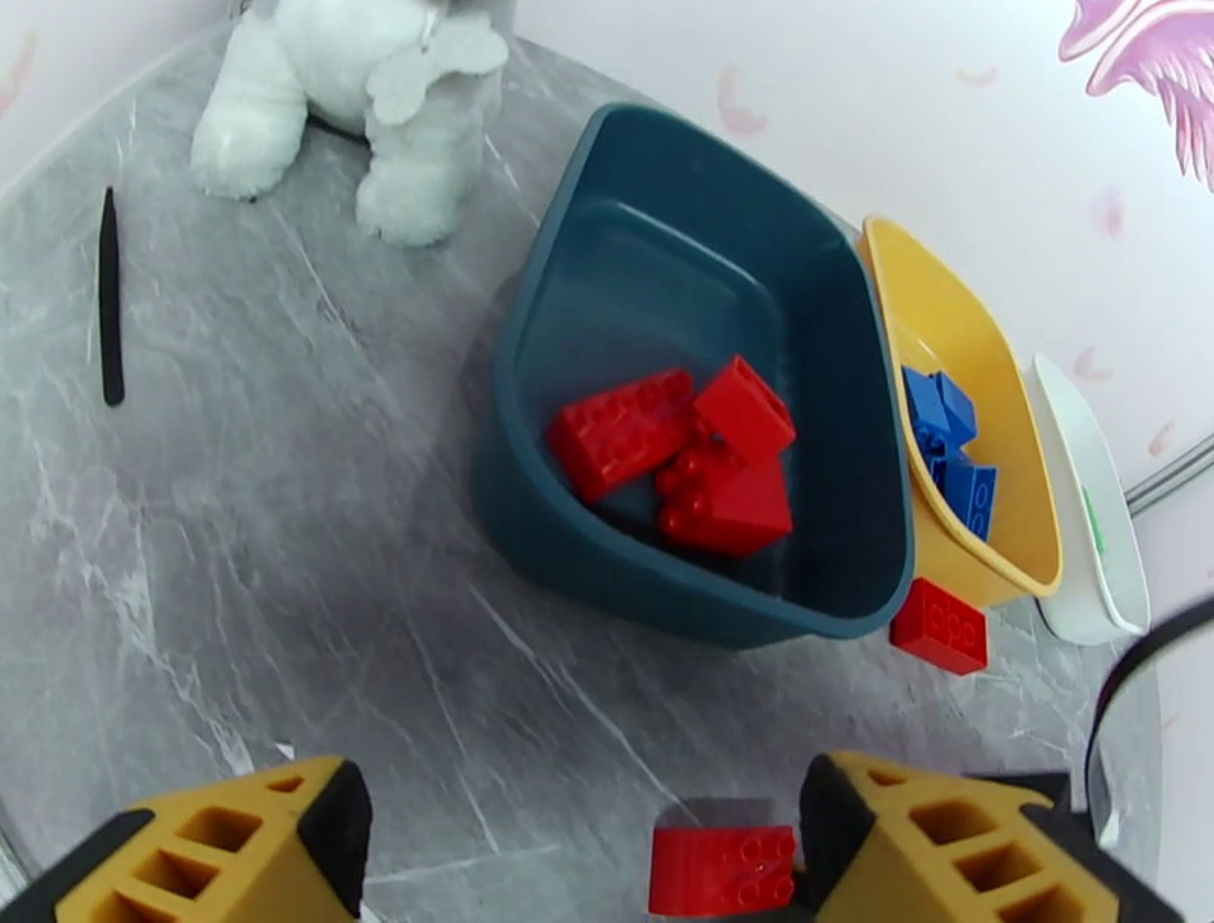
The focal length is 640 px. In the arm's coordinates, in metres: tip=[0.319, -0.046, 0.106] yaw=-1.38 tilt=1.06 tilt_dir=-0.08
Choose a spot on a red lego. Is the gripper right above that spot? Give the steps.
Red lego: pixel (706, 873)
Where the gripper would land: (447, 791)
Gap right in the image ≈ 0.080 m
Gap up in the image ≈ -0.029 m
Image right, in the arm's axes = (cos(yaw), sin(yaw)) = (cos(-1.38), sin(-1.38)) = (0.190, -0.982)
Image up, in the arm's axes = (-sin(yaw), cos(yaw)) = (0.982, 0.190)
Move = gap right × image right + gap up × image up = 0.080 × (0.190, -0.982) + (-0.029) × (0.982, 0.190) = (-0.013, -0.084) m
New position = tip + move = (0.319, -0.046) + (-0.013, -0.084) = (0.306, -0.130) m
Length of the move = √((-0.013)² + (-0.084)²) = 0.085 m
Lined up (within 0.02 m)? 0.085 ≥ 0.02, so no
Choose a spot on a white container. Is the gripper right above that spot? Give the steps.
White container: pixel (1102, 603)
Where the gripper would land: (447, 791)
Gap right in the image ≈ 0.409 m
Gap up in the image ≈ 0.077 m
Image right, in the arm's axes = (cos(yaw), sin(yaw)) = (cos(-1.38), sin(-1.38)) = (0.190, -0.982)
Image up, in the arm's axes = (-sin(yaw), cos(yaw)) = (0.982, 0.190)
Move = gap right × image right + gap up × image up = 0.409 × (0.190, -0.982) + 0.077 × (0.982, 0.190) = (0.153, -0.387) m
New position = tip + move = (0.319, -0.046) + (0.153, -0.387) = (0.472, -0.433) m
Length of the move = √(0.153² + (-0.387)²) = 0.416 m
Lined up (within 0.02 m)? 0.416 ≥ 0.02, so no
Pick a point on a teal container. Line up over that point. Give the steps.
Teal container: pixel (676, 254)
Where the gripper would land: (447, 791)
Gap right in the image ≈ 0.096 m
Gap up in the image ≈ 0.264 m
Image right, in the arm's axes = (cos(yaw), sin(yaw)) = (cos(-1.38), sin(-1.38)) = (0.190, -0.982)
Image up, in the arm's axes = (-sin(yaw), cos(yaw)) = (0.982, 0.190)
Move = gap right × image right + gap up × image up = 0.096 × (0.190, -0.982) + 0.264 × (0.982, 0.190) = (0.277, -0.044) m
New position = tip + move = (0.319, -0.046) + (0.277, -0.044) = (0.596, -0.090) m
Length of the move = √(0.277² + (-0.044)²) = 0.280 m
Lined up already (within 0.02 m)? 0.280 ≥ 0.02, so no
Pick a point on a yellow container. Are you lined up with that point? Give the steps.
Yellow container: pixel (941, 328)
Where the gripper would land: (447, 791)
Gap right in the image ≈ 0.318 m
Gap up in the image ≈ 0.291 m
Image right, in the arm's axes = (cos(yaw), sin(yaw)) = (cos(-1.38), sin(-1.38)) = (0.190, -0.982)
Image up, in the arm's axes = (-sin(yaw), cos(yaw)) = (0.982, 0.190)
Move = gap right × image right + gap up × image up = 0.318 × (0.190, -0.982) + 0.291 × (0.982, 0.190) = (0.346, -0.257) m
New position = tip + move = (0.319, -0.046) + (0.346, -0.257) = (0.665, -0.303) m
Length of the move = √(0.346² + (-0.257)²) = 0.431 m
Lined up (within 0.02 m)? 0.431 ≥ 0.02, so no
